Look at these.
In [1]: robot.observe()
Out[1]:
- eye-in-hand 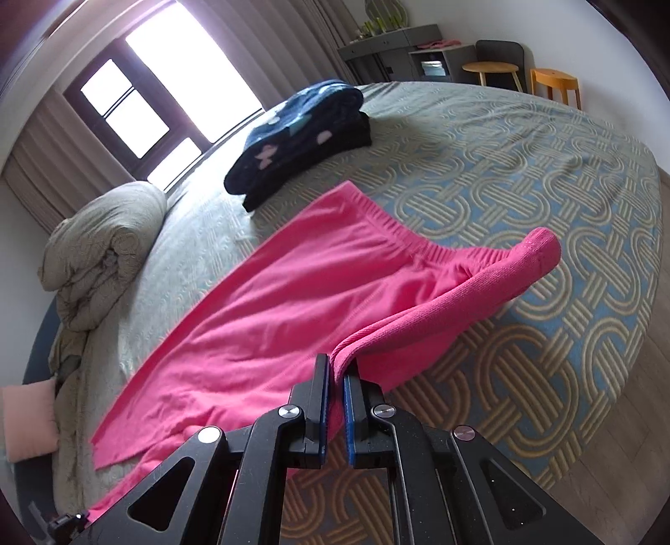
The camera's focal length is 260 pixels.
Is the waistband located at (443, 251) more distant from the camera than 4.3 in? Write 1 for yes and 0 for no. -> 1
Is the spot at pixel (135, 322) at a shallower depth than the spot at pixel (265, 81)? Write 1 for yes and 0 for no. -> 1
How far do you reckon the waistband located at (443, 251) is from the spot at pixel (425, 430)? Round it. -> 6 in
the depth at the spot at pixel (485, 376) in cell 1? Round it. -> 6 in
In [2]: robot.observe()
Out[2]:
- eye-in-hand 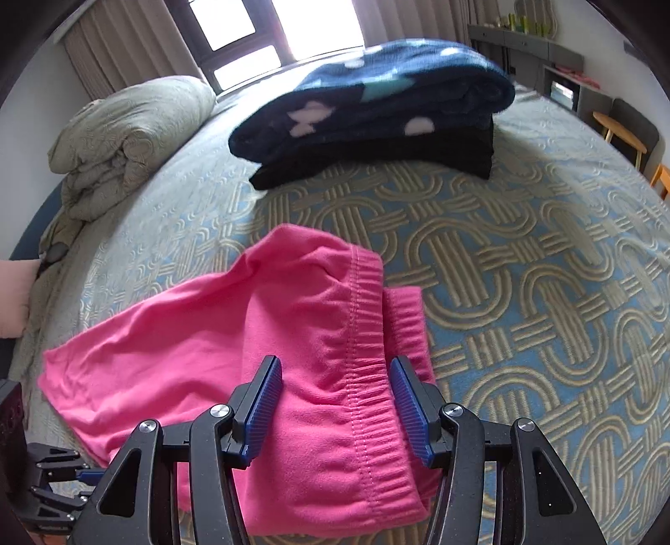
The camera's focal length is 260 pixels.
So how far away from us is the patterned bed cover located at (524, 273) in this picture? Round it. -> 6 in
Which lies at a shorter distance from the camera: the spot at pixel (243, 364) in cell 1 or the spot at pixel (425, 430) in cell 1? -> The spot at pixel (425, 430) in cell 1
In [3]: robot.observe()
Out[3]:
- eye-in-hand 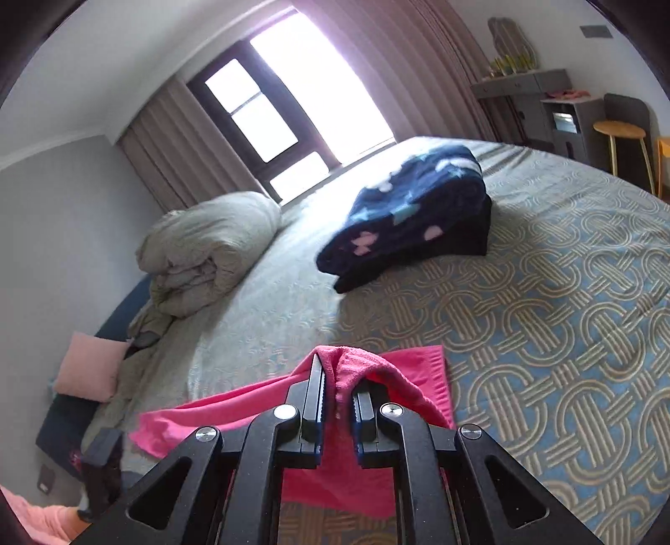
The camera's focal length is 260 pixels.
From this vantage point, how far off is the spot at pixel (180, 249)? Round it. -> 34 in
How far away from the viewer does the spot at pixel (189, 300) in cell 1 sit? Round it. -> 16 in
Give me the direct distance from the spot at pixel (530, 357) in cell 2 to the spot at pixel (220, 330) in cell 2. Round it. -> 8 in
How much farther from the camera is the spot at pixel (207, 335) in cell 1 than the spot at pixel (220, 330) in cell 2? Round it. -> 5 in
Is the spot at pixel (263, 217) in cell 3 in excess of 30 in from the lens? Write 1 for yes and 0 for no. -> 1
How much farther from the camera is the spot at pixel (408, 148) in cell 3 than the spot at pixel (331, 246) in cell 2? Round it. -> 38 in
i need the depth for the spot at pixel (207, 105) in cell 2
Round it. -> 29 in
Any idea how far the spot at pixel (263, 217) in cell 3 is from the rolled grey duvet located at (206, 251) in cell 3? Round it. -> 14 in
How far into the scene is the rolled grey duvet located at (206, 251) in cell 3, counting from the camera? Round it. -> 34 in
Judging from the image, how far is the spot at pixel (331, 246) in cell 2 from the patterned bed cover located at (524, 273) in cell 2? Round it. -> 5 in
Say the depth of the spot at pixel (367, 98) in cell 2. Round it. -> 7 in
